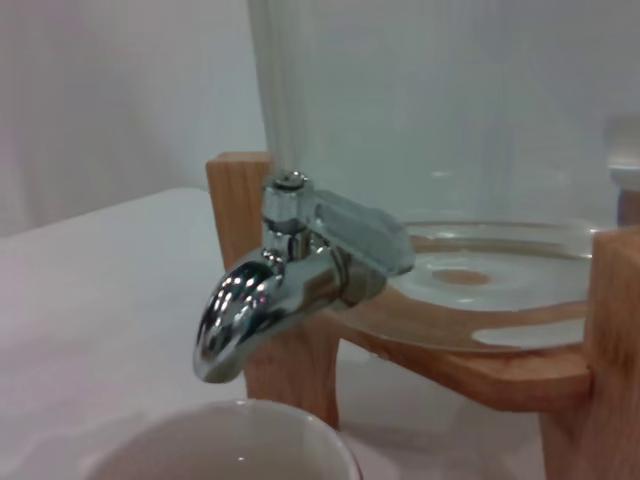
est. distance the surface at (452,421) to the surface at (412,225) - 11.3 centimeters
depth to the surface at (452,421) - 32.1 centimeters
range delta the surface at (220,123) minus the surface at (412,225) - 35.9 centimeters
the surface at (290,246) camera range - 17.2 centimeters
